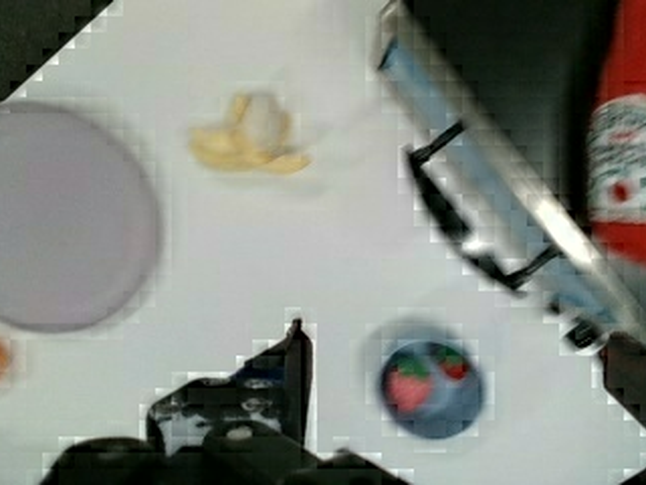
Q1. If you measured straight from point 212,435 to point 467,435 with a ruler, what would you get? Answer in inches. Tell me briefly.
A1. Going straight from point 212,435 to point 467,435 covers 23.0 in.

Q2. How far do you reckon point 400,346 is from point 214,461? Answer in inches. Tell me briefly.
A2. The actual distance between point 400,346 and point 214,461 is close to 21.9 in.

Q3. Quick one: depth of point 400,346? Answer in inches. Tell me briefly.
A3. From the lens, point 400,346 is about 25.2 in away.

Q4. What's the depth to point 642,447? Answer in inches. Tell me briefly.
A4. Point 642,447 has a depth from the camera of 25.6 in.

